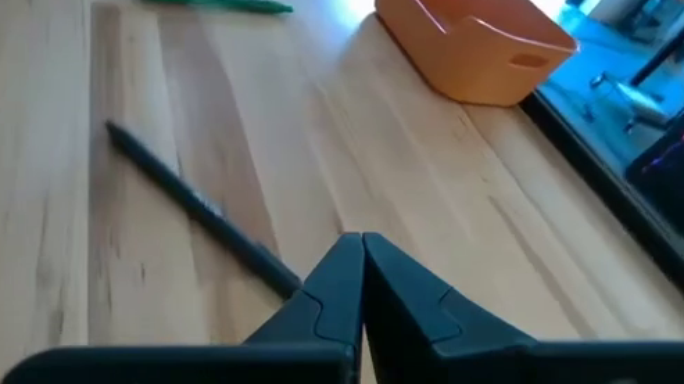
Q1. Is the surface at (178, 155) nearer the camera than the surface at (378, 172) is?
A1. Yes

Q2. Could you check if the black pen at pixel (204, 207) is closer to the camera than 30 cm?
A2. Yes

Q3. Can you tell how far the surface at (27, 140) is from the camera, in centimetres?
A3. I'd estimate 21.0 cm.

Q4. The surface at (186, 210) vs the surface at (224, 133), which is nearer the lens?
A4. That would be the surface at (186, 210).

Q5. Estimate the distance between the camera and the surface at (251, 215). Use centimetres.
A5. It's roughly 23.8 cm from the lens.

